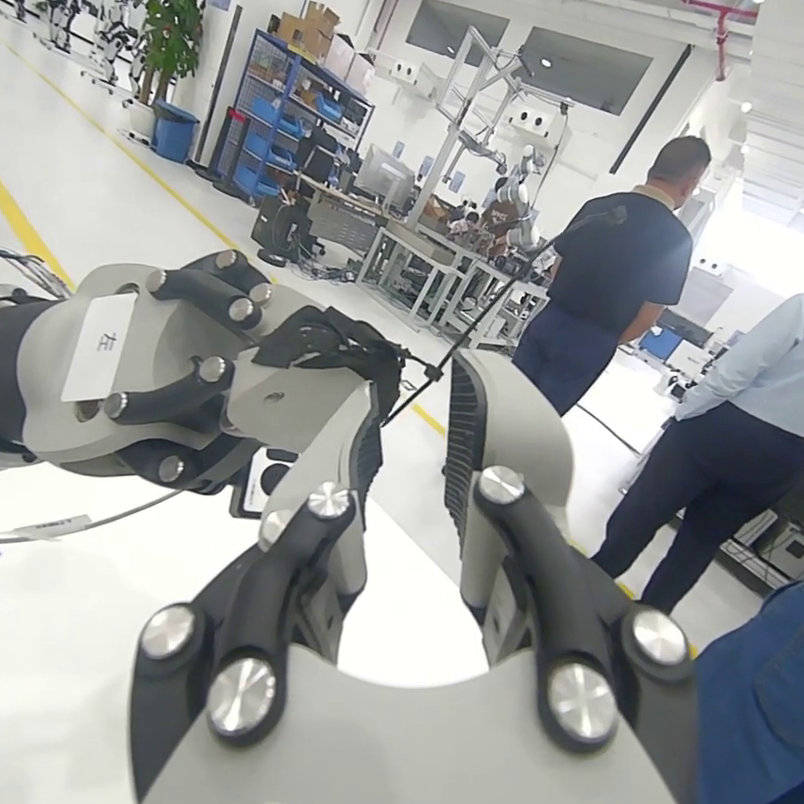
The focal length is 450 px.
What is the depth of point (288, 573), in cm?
7.4
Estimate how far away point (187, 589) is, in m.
0.480
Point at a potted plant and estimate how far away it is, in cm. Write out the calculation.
Location: (174, 0)
Edges: (142, 25), (202, 26)
Size in pixels = √((202 − 142)² + (26 − 25)²) = 60 px
True size ≈ 55.3 cm
Distance from the camera = focal length × true size ÷ size in pixels = 450 × 55.3 ÷ 60 = 414.8 cm
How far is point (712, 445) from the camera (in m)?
1.340
